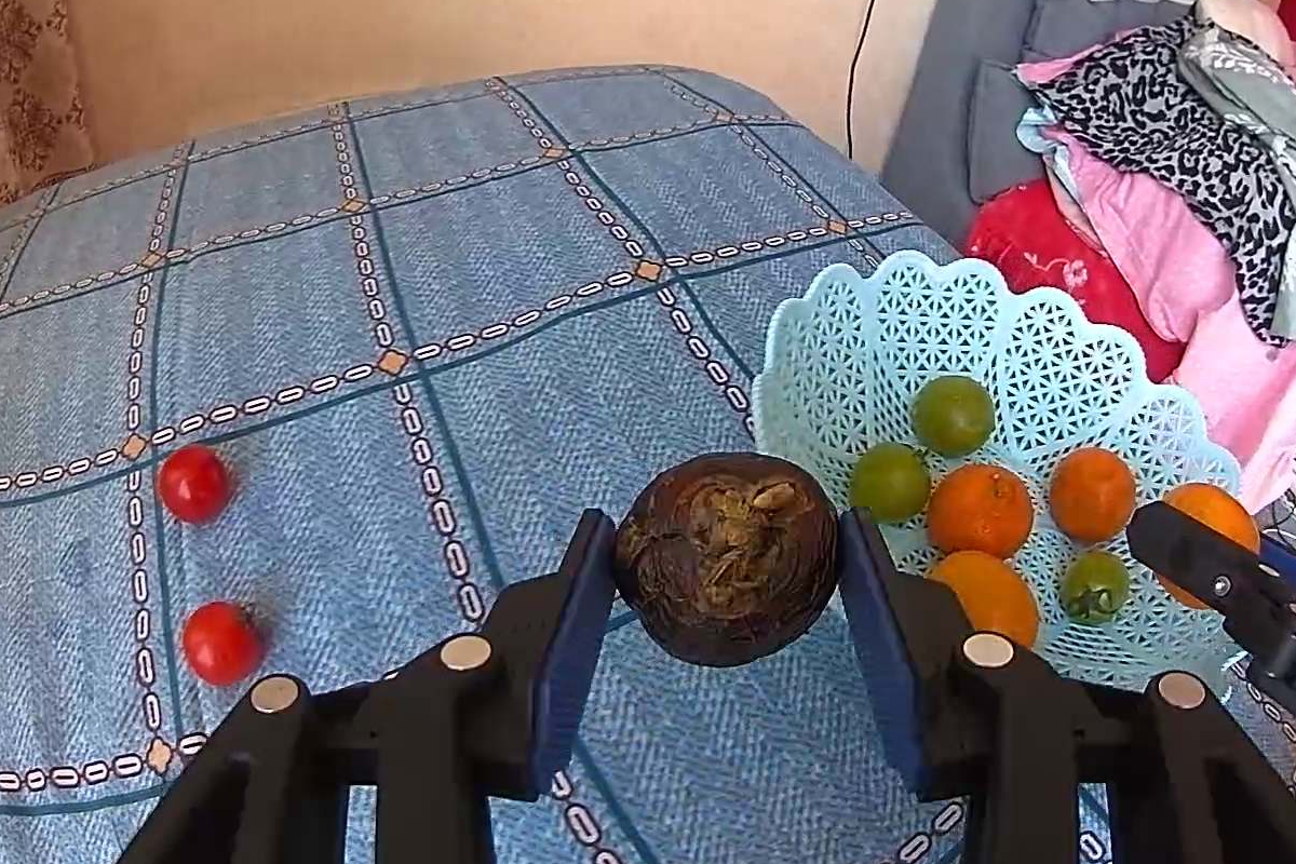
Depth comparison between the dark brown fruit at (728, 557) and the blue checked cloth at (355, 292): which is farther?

The blue checked cloth.

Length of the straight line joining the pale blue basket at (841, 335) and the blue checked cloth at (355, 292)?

21.9 centimetres.

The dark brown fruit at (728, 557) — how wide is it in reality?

3.9 centimetres.

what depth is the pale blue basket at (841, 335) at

26.3 centimetres.

